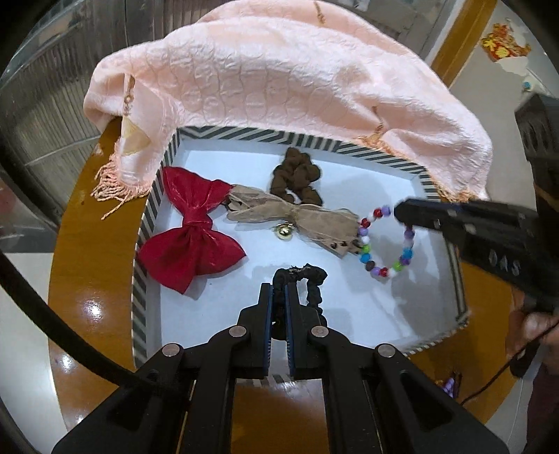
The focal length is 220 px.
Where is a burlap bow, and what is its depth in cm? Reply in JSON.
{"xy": [334, 229], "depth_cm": 18.8}
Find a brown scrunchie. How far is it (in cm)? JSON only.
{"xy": [296, 174], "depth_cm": 20.7}
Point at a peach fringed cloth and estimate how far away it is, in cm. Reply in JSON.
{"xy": [305, 66], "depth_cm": 18.9}
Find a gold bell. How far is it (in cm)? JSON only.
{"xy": [284, 231], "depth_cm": 19.2}
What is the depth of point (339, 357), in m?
0.063
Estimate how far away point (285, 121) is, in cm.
26.7
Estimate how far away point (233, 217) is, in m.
0.176
